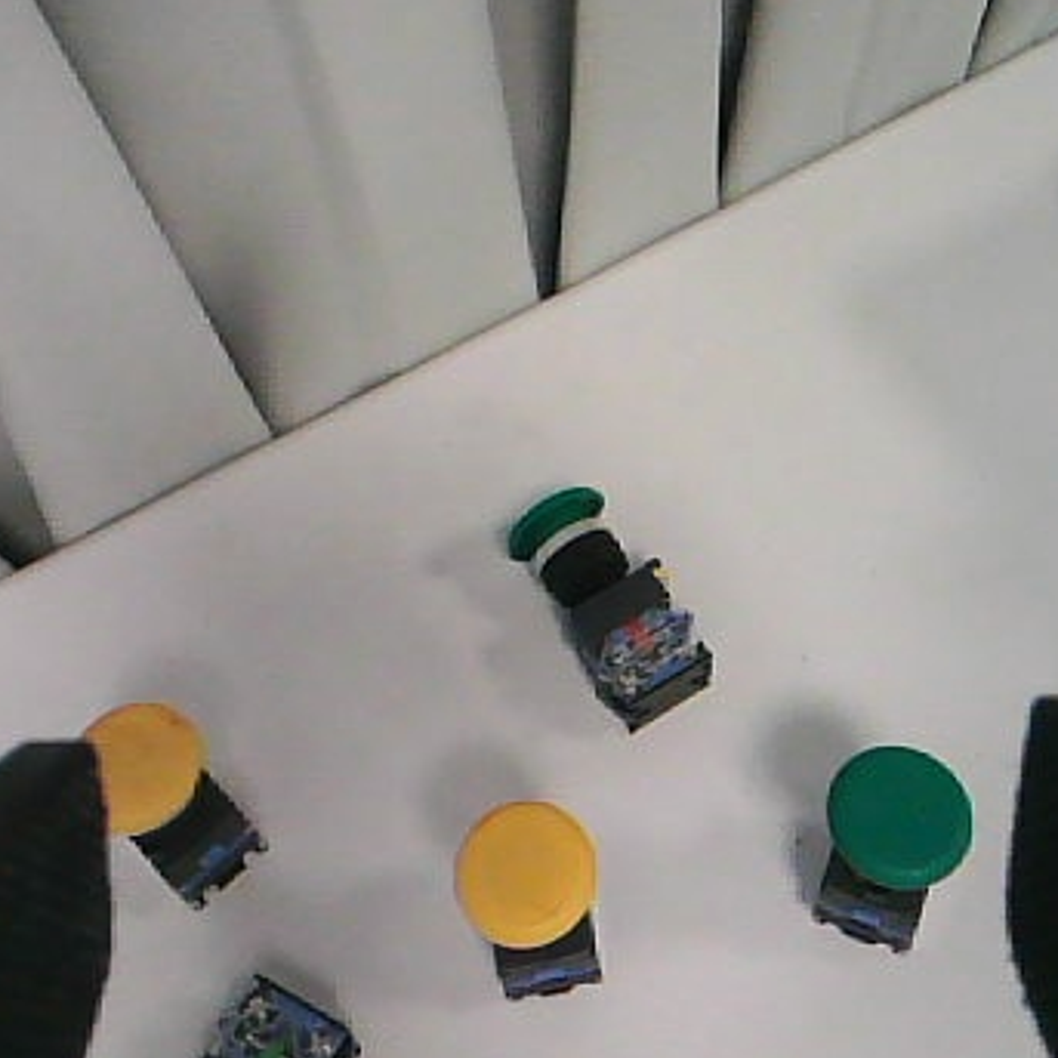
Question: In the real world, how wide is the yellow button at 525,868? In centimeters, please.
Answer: 3.7 cm.

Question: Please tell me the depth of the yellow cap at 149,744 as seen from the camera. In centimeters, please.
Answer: 43.1 cm.

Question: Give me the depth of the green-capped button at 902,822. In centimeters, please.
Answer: 40.9 cm.

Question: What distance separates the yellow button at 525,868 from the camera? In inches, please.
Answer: 16.0 in.

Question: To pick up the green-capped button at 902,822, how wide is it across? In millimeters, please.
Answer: 38 mm.

